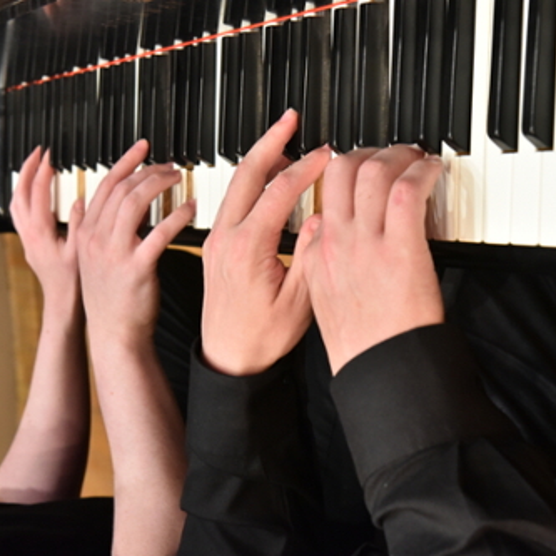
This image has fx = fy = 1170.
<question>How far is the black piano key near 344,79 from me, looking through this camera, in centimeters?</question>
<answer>around 76.8 centimeters</answer>
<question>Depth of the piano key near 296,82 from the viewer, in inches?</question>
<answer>around 31.2 inches</answer>
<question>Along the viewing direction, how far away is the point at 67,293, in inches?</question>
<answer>around 42.6 inches</answer>
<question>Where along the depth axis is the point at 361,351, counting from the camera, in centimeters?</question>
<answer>around 69.2 centimeters</answer>
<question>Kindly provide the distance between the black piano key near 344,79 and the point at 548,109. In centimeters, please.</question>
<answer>around 14.9 centimeters</answer>
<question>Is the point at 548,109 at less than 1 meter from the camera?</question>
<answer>yes</answer>
